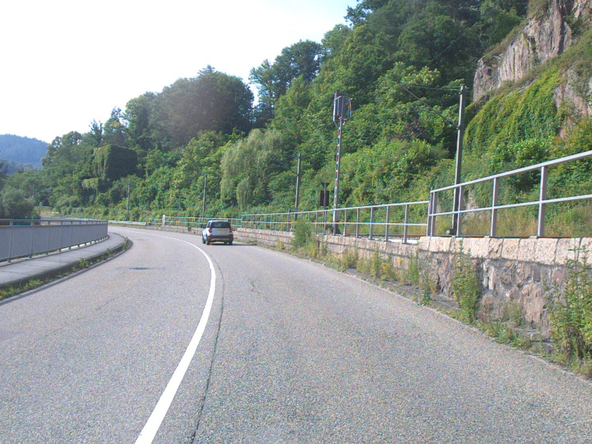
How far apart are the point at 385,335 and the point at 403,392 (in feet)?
11.1

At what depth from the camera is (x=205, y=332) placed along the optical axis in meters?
9.63

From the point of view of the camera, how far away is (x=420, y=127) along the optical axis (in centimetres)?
6030

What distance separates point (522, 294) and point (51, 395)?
6836mm

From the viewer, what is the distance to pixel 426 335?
31.1ft

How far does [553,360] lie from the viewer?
7.74 meters

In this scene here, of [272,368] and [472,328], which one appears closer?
[272,368]

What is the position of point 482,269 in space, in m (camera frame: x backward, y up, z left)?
(-11.85, -0.79, -3.29)

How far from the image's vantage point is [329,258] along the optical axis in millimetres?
24937

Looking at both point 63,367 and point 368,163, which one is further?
point 368,163

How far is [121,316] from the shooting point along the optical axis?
36.7ft

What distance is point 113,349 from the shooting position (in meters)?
8.29

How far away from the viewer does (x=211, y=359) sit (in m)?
7.72

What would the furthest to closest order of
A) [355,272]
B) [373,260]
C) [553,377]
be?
[355,272]
[373,260]
[553,377]

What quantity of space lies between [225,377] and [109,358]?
1.75 meters

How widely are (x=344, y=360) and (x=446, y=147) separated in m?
53.6

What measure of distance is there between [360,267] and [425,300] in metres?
7.03

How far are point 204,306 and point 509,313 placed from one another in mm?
5495

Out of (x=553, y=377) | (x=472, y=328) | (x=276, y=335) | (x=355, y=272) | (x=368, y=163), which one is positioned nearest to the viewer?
(x=553, y=377)

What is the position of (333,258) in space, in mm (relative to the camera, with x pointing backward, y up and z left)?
(-24203, -1259, -1352)

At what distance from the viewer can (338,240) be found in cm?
2635

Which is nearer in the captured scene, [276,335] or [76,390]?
[76,390]

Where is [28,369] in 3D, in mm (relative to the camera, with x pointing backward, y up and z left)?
(-7124, -1485, 2837)
